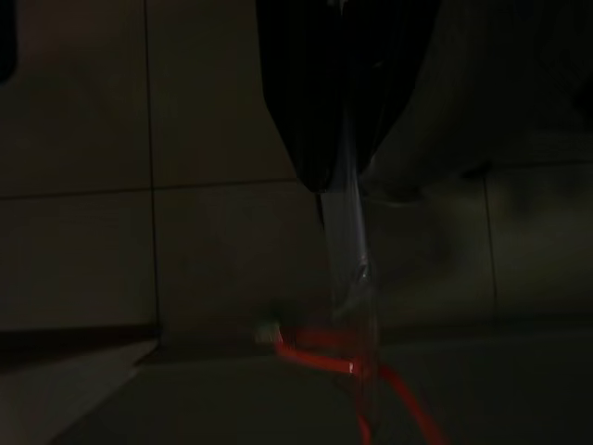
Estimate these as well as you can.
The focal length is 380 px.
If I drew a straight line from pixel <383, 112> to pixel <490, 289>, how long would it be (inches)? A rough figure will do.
26 inches.
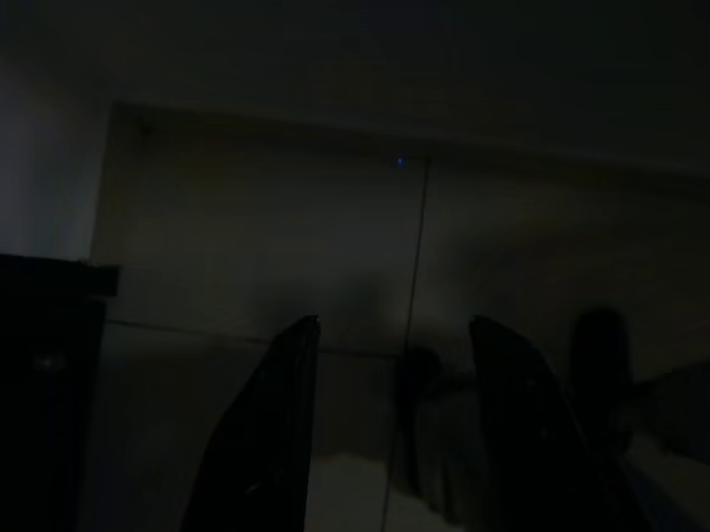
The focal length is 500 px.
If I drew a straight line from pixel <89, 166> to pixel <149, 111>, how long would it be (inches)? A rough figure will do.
4 inches.
